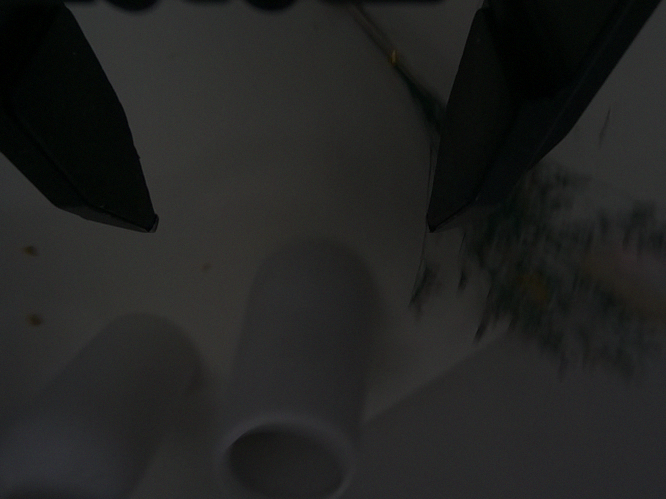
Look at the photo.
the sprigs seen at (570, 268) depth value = 20 cm.
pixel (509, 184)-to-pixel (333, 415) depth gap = 9 cm.
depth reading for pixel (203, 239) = 27 cm.
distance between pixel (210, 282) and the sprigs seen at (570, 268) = 22 cm.
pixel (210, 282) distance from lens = 28 cm.
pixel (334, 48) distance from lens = 22 cm.
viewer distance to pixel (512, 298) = 21 cm.
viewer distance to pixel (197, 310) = 29 cm.
